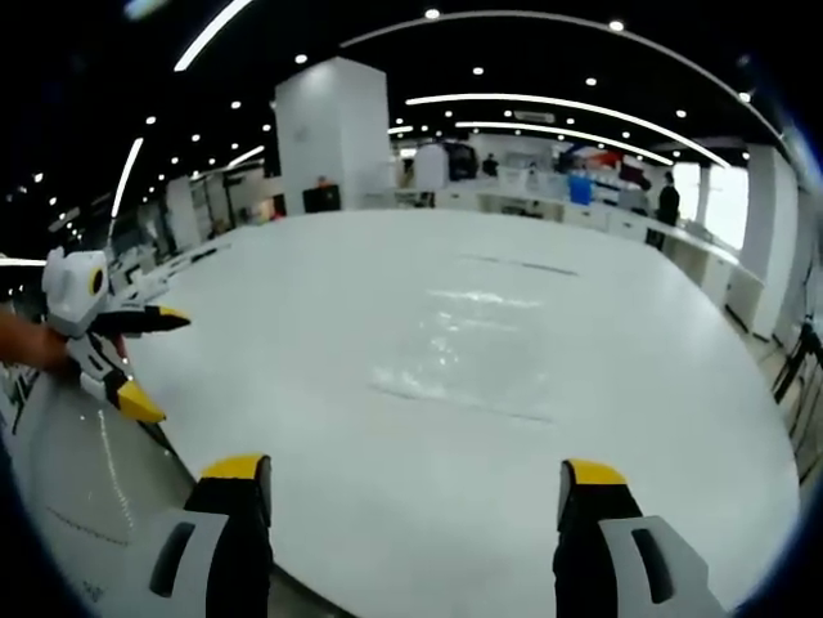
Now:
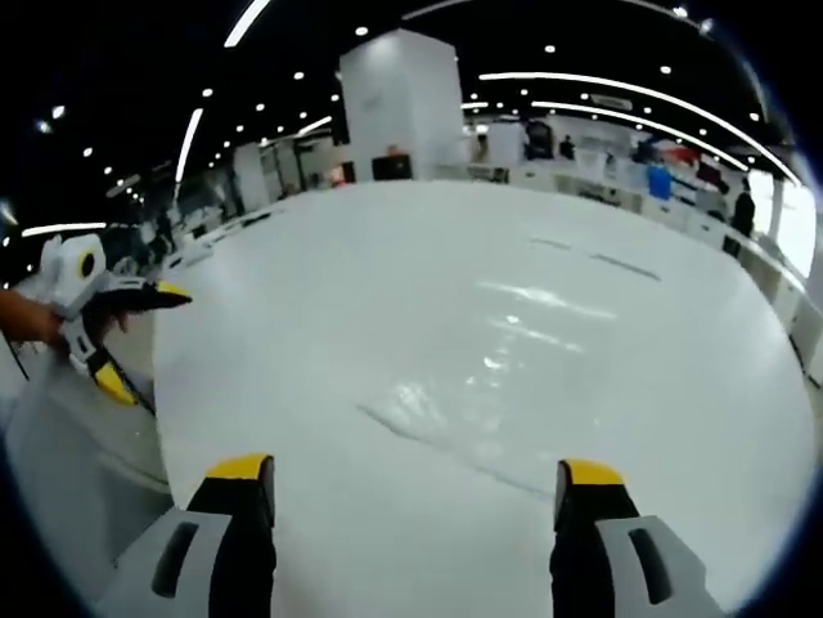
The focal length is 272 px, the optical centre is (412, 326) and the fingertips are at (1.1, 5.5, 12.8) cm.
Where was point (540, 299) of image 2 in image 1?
[481, 306]
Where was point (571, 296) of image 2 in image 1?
[509, 302]
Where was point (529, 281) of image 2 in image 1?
[467, 292]
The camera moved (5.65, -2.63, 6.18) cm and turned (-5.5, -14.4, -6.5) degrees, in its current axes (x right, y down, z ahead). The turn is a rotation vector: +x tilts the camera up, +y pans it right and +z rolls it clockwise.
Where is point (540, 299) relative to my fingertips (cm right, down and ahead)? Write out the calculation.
In image 1: (481, 306)
Lens distortion: too large to triangulate
Depth ~ 27.9 cm
Right of the camera ~ 14.3 cm
Down from the camera ~ -3.0 cm
From the fingertips = (right, down, depth) - fingertips = (14.3, -3.0, 27.9) - (1.1, 5.5, 12.8) = (13.2, -8.5, 15.1) cm
Would the fingertips close on that exact spot? no
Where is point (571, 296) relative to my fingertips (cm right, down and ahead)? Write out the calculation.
In image 1: (509, 302)
Lens distortion: too large to triangulate
Depth ~ 27.8 cm
Right of the camera ~ 18.5 cm
Down from the camera ~ -3.5 cm
From the fingertips = (right, down, depth) - fingertips = (18.5, -3.5, 27.8) - (1.1, 5.5, 12.8) = (17.4, -9.0, 15.0) cm
Would the fingertips close on that exact spot? no
